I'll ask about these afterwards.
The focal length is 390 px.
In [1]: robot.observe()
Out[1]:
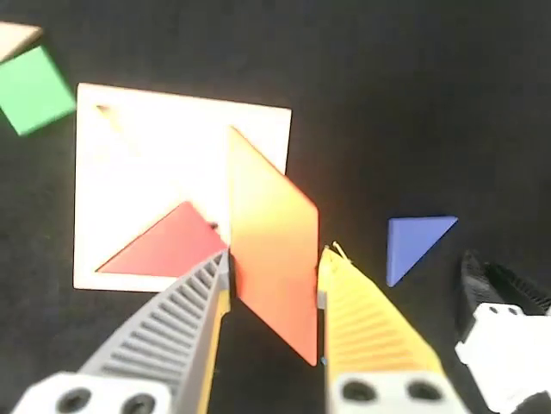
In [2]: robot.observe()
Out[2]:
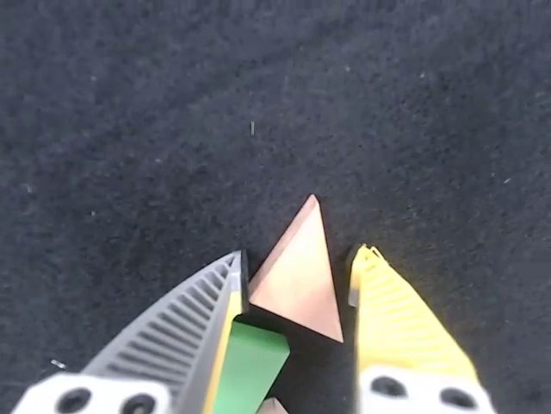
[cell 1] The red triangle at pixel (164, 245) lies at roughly 25.2 cm from the camera.
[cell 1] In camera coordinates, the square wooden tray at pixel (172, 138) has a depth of 24.5 cm.
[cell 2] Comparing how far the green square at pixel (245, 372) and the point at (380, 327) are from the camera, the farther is the green square at pixel (245, 372).
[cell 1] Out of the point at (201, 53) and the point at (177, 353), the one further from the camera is the point at (201, 53).
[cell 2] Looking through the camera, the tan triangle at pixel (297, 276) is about 13.2 cm away.
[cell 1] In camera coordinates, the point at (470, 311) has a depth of 23.7 cm.
